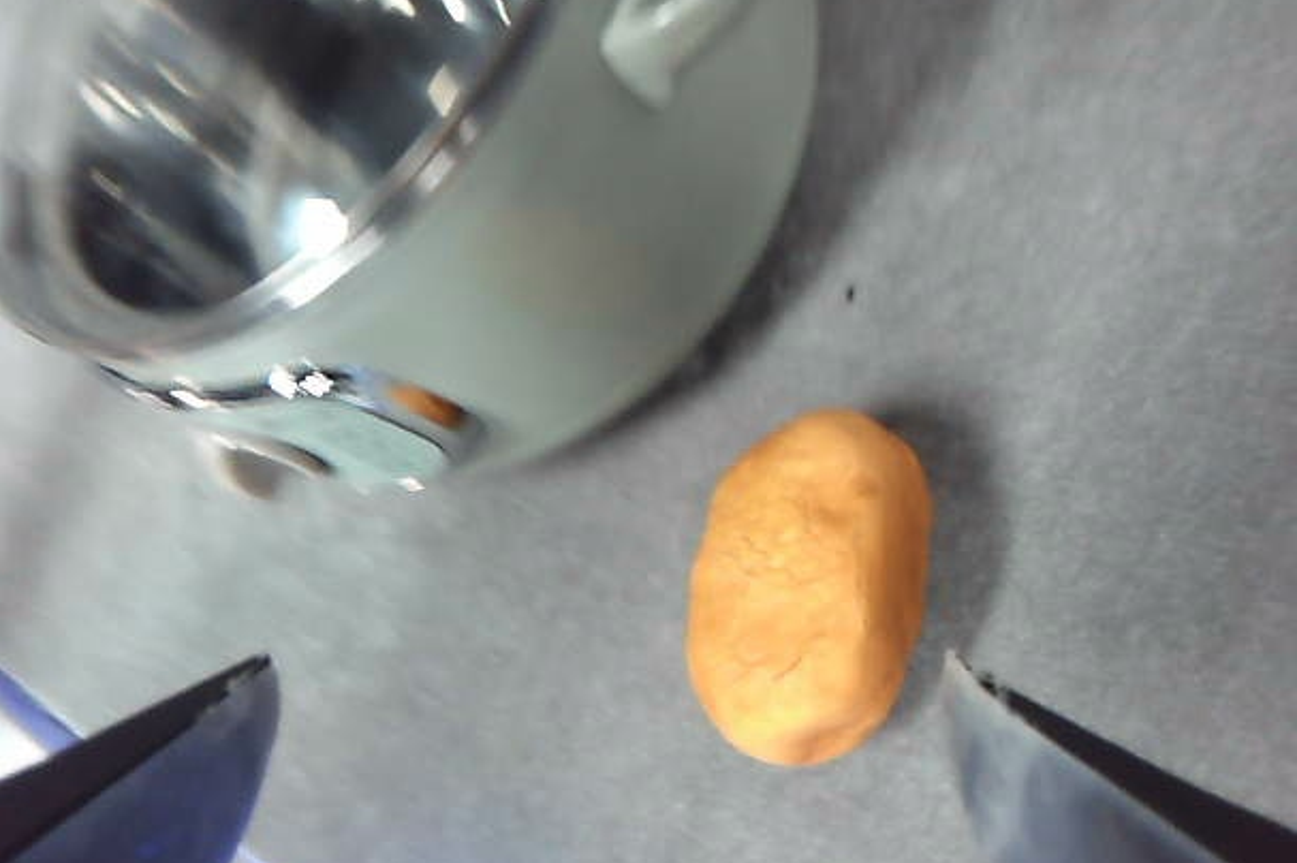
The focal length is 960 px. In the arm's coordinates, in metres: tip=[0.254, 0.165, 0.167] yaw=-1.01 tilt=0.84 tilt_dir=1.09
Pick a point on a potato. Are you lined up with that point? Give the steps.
Potato: at (810, 569)
Where the gripper would land if it went straight down: (904, 756)
Gap right in the image ≈ -0.006 m
Gap up in the image ≈ 0.041 m
Image right, in the arm's axes = (cos(yaw), sin(yaw)) = (cos(-1.01), sin(-1.01)) = (0.532, -0.847)
Image up, in the arm's axes = (-sin(yaw), cos(yaw)) = (0.847, 0.532)
Move = gap right × image right + gap up × image up = -0.006 × (0.532, -0.847) + 0.041 × (0.847, 0.532) = (0.032, 0.027) m
New position = tip + move = (0.254, 0.165) + (0.032, 0.027) = (0.286, 0.192) m
Distance to move = √(0.032² + 0.027²) = 0.042 m
Lined up (within 0.02 m)? 0.042 ≥ 0.02, so no
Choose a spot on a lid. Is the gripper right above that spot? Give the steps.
Lid: at (240, 206)
Where the gripper would land if it went straight down: (904, 756)
Gap right in the image ≈ -0.213 m
Gap up in the image ≈ 0.201 m
Image right, in the arm's axes = (cos(yaw), sin(yaw)) = (cos(-1.01), sin(-1.01)) = (0.532, -0.847)
Image up, in the arm's axes = (-sin(yaw), cos(yaw)) = (0.847, 0.532)
Move = gap right × image right + gap up × image up = -0.213 × (0.532, -0.847) + 0.201 × (0.847, 0.532) = (0.057, 0.287) m
New position = tip + move = (0.254, 0.165) + (0.057, 0.287) = (0.311, 0.452) m
Distance to move = √(0.057² + 0.287²) = 0.293 m
Lined up (within 0.02 m)? 0.293 ≥ 0.02, so no
